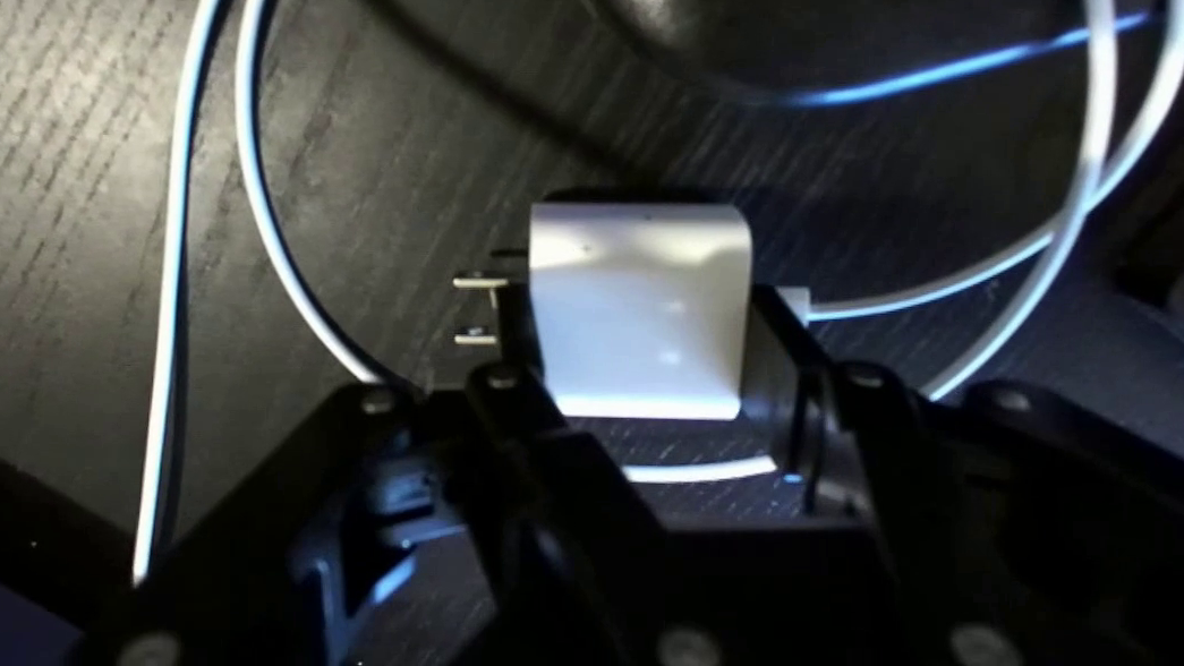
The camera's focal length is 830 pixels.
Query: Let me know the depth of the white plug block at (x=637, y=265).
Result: 157 mm from the camera.
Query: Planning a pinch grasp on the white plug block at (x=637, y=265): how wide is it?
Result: Close to 41 mm.
